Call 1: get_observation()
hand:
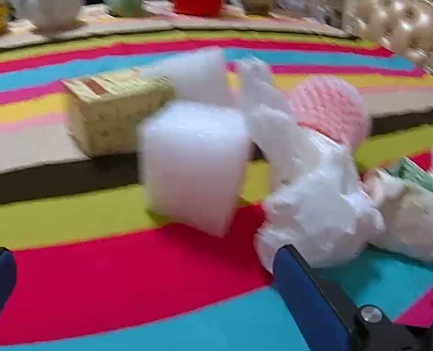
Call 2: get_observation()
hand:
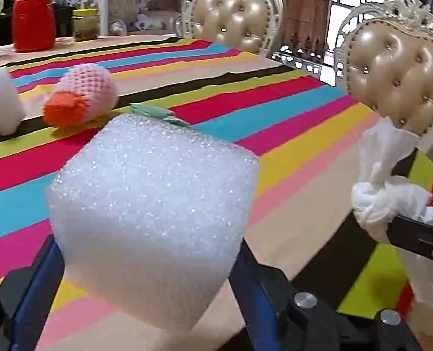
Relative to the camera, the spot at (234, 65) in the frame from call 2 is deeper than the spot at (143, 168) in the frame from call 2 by 67.1 centimeters.
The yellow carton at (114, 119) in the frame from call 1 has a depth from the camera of 24.1 centimeters.
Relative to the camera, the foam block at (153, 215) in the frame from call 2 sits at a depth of 9.0 centimeters.
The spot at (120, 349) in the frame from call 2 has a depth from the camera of 15.5 centimeters.
